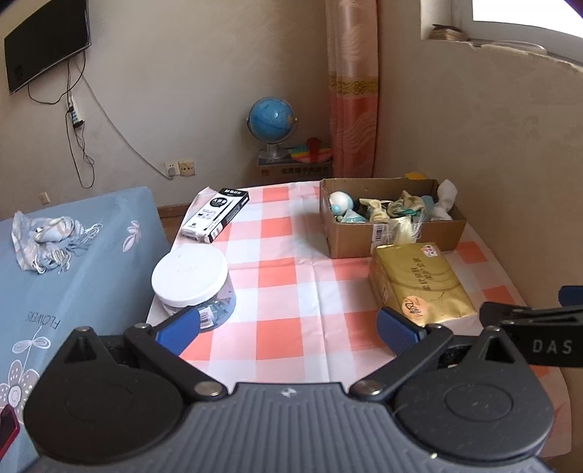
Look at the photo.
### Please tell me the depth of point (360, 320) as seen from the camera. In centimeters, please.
32.4 cm.

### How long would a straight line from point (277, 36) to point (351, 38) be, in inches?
19.4 in.

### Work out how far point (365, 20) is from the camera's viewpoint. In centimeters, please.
64.1 cm.

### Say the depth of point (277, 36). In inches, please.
38.6 in.

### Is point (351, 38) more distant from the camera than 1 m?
No.

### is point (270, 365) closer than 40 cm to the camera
Yes.

